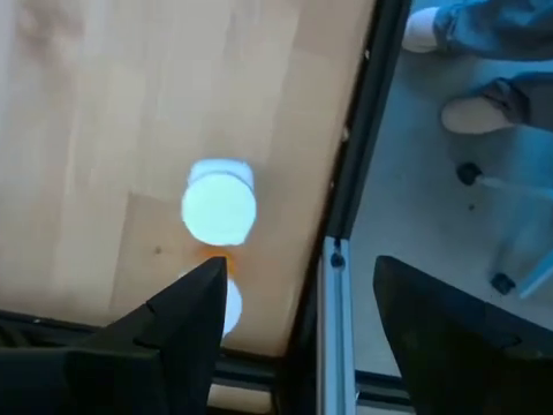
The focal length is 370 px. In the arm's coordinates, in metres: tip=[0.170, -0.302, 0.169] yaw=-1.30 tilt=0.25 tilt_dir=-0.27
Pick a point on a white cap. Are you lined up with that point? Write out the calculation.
White cap: pixel (219, 208)
Spot straight below the gripper: (248, 206)
Gap right in the image ≈ -0.023 m
Gap up in the image ≈ 0.008 m
Image right, in the arm's axes = (cos(yaw), sin(yaw)) = (cos(-1.30), sin(-1.30)) = (0.267, -0.964)
Image up, in the arm's axes = (-sin(yaw), cos(yaw)) = (0.964, 0.267)
Move = gap right × image right + gap up × image up = -0.023 × (0.267, -0.964) + 0.008 × (0.964, 0.267) = (0.002, 0.024) m
Target = tip + move = (0.170, -0.302) + (0.002, 0.024) = (0.172, -0.278) m
Length of the move = √(0.002² + 0.024²) = 0.024 m
Lined up (within 0.02 m)? 0.024 ≥ 0.02, so no
